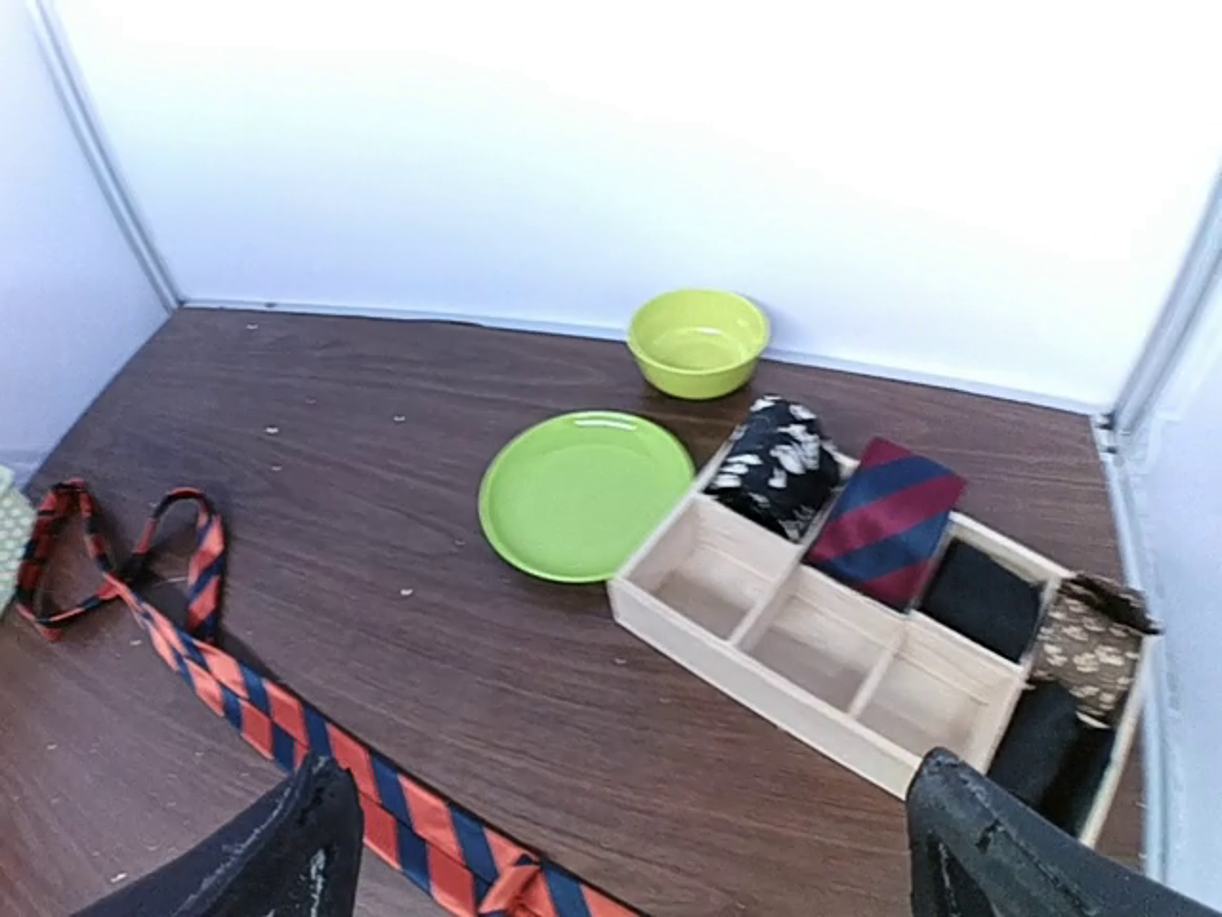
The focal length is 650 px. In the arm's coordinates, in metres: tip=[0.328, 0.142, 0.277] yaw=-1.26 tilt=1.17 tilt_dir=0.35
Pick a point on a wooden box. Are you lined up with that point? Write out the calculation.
Wooden box: at (875, 686)
Where the gripper would land if lowered vertically: (675, 903)
Offset right in the picture: about 0.117 m
Offset up in the picture: about 0.104 m
Picture right, in the arm's axes = (cos(yaw), sin(yaw)) = (cos(-1.26), sin(-1.26)) = (0.306, -0.952)
Picture up, in the arm's axes = (-sin(yaw), cos(yaw)) = (0.952, 0.306)
Move = offset right * picture right + offset up * picture up = 0.117 * (0.306, -0.952) + 0.104 * (0.952, 0.306) = (0.135, -0.080) m
Target = tip + move = (0.328, 0.142) + (0.135, -0.080) = (0.463, 0.062) m
Distance to move = sqrt(0.135^2 + (-0.080)^2) = 0.157 m
Lined up (within 0.02 m)? 0.157 >= 0.02, so no
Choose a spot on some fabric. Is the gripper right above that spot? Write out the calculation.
Fabric: at (881, 535)
Where the gripper would land if lowered vertically: (675, 903)
Offset right in the picture: about 0.121 m
Offset up in the picture: about 0.167 m
Picture right, in the arm's axes = (cos(yaw), sin(yaw)) = (cos(-1.26), sin(-1.26)) = (0.306, -0.952)
Picture up, in the arm's axes = (-sin(yaw), cos(yaw)) = (0.952, 0.306)
Move = offset right * picture right + offset up * picture up = 0.121 * (0.306, -0.952) + 0.167 * (0.952, 0.306) = (0.196, -0.064) m
Target = tip + move = (0.328, 0.142) + (0.196, -0.064) = (0.524, 0.078) m
Distance to move = sqrt(0.196^2 + (-0.064)^2) = 0.206 m
Lined up (within 0.02 m)? 0.206 >= 0.02, so no
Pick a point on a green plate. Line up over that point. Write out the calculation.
Green plate: at (587, 482)
Where the gripper would land if lowered vertically: (675, 903)
Offset right in the picture: about -0.051 m
Offset up in the picture: about 0.287 m
Picture right, in the arm's axes = (cos(yaw), sin(yaw)) = (cos(-1.26), sin(-1.26)) = (0.306, -0.952)
Picture up, in the arm's axes = (-sin(yaw), cos(yaw)) = (0.952, 0.306)
Move = offset right * picture right + offset up * picture up = -0.051 * (0.306, -0.952) + 0.287 * (0.952, 0.306) = (0.258, 0.136) m
Target = tip + move = (0.328, 0.142) + (0.258, 0.136) = (0.586, 0.278) m
Distance to move = sqrt(0.258^2 + 0.136^2) = 0.292 m
Already lined up (within 0.02 m)? 0.292 >= 0.02, so no
